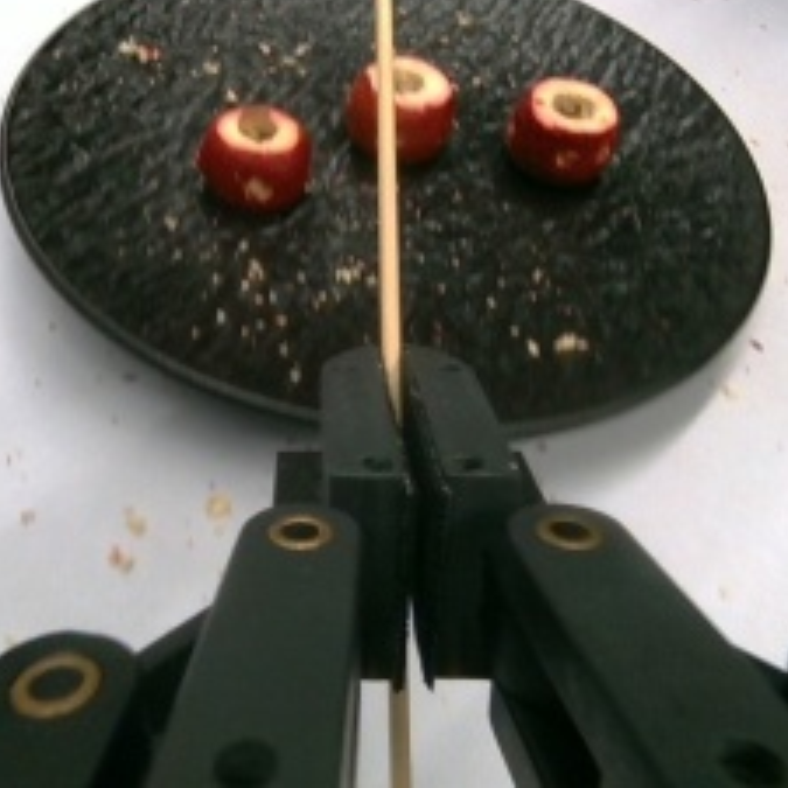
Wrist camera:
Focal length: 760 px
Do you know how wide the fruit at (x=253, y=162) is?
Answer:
roughly 29 mm
